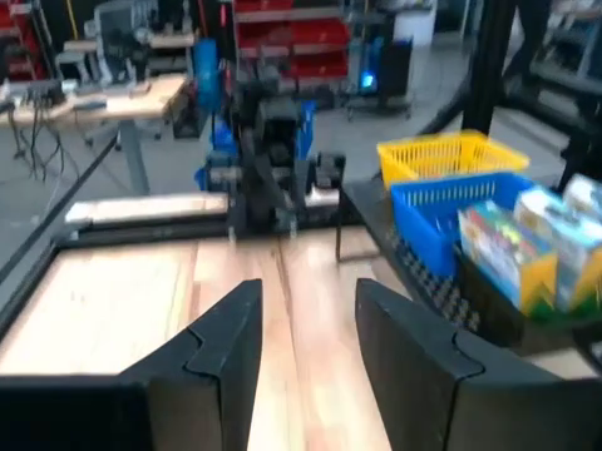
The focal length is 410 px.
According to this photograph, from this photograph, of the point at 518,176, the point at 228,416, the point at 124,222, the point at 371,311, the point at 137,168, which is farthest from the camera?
the point at 137,168

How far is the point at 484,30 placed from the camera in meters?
0.607

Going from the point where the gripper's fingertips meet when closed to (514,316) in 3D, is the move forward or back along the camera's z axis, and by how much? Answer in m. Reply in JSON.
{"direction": "forward", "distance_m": 0.189}

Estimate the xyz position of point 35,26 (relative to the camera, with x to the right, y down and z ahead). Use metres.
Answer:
(-2.667, -1.999, 3.886)

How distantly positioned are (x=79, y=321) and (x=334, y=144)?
9.804 feet

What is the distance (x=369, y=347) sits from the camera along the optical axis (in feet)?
0.309

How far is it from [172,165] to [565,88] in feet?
9.065

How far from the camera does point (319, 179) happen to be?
0.546 m

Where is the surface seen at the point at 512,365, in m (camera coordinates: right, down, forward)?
(0.032, 0.021, 0.063)

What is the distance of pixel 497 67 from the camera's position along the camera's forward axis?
2.051 feet

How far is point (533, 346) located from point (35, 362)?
21.32 inches

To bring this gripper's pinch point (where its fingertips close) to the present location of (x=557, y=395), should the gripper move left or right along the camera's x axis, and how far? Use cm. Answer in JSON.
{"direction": "right", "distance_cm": 2.3}

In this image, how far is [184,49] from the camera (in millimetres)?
3985

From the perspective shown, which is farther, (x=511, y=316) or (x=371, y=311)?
(x=511, y=316)

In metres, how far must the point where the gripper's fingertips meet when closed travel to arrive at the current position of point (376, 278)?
0.529

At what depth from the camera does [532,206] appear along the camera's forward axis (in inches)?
12.66

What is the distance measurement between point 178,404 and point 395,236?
44.5 centimetres

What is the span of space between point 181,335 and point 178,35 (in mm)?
4439

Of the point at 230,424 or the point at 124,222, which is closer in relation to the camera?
the point at 230,424

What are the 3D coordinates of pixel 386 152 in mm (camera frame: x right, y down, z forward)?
(113, -98, 550)

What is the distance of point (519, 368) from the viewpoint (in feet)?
0.205

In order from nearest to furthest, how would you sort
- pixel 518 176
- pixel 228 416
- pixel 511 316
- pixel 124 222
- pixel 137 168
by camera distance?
pixel 228 416 < pixel 511 316 < pixel 518 176 < pixel 124 222 < pixel 137 168

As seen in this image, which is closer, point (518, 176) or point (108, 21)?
point (518, 176)

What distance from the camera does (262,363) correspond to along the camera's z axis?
0.485 meters

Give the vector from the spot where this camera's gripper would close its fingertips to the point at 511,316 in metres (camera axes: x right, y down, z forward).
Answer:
(0.150, 0.046, 0.195)

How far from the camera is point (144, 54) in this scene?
219.8 cm

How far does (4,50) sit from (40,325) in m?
2.413
